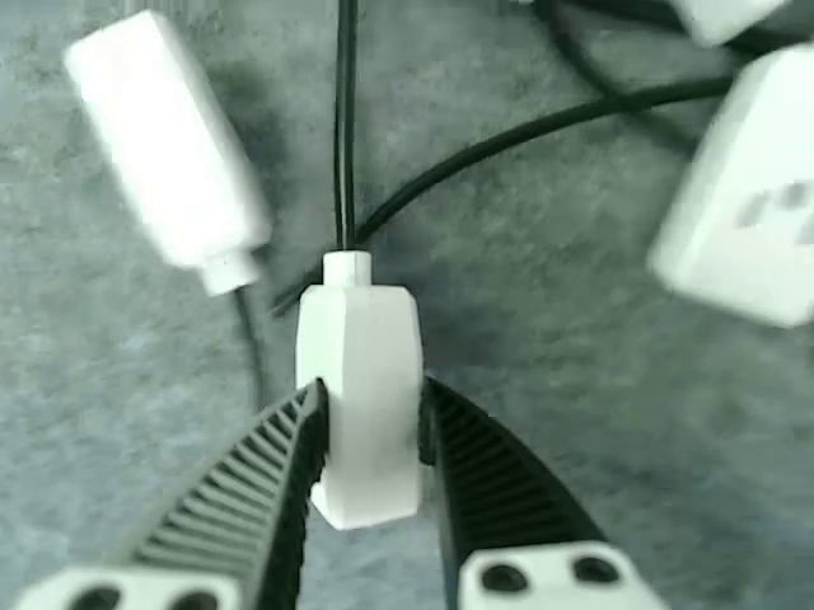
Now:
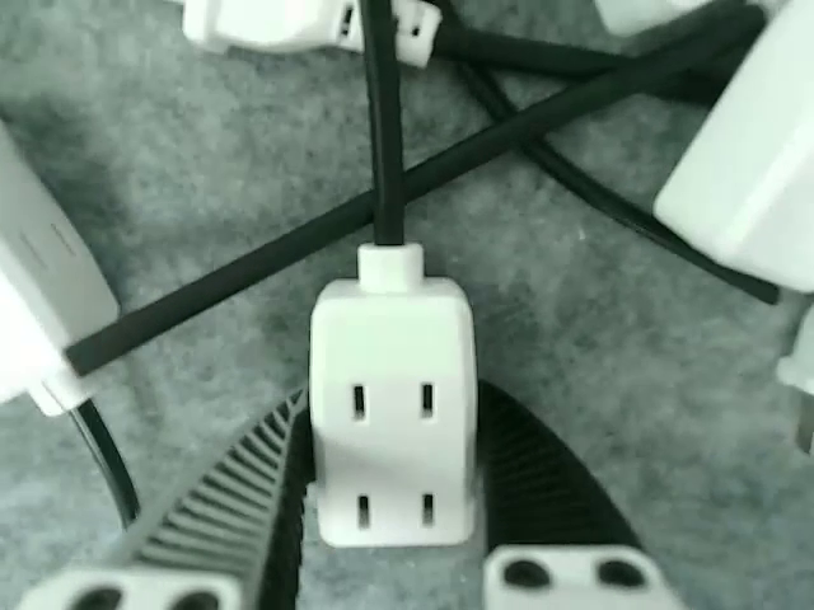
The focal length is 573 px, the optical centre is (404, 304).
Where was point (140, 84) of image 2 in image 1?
[312, 55]
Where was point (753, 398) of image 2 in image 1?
hidden
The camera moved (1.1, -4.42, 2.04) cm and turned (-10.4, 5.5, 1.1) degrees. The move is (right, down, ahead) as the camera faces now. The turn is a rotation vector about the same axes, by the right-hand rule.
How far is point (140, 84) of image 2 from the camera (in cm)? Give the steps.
In image 1: (312, 55)
Lens distortion: small
Corrected for the turn = (312, 55) rotated by (10.4, -5.5, -1.1) degrees = (235, -86)
Shift in y = -86 − 84 = -170 px
Pixels from centre = -86 − 304 = -390 px
Depth = (focal length × move down − pixels from centre × move ahead) / shift = (573 × (-4.42) − (-390) × 2.04) / (-170) = (-2532.66 − (-795.6)) / (-170) = -1737.06 / (-170) = 10.2 cm
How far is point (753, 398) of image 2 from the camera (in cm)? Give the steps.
In image 1: hidden, so can't triangulate
Depth by eye ≈ 12.4 cm
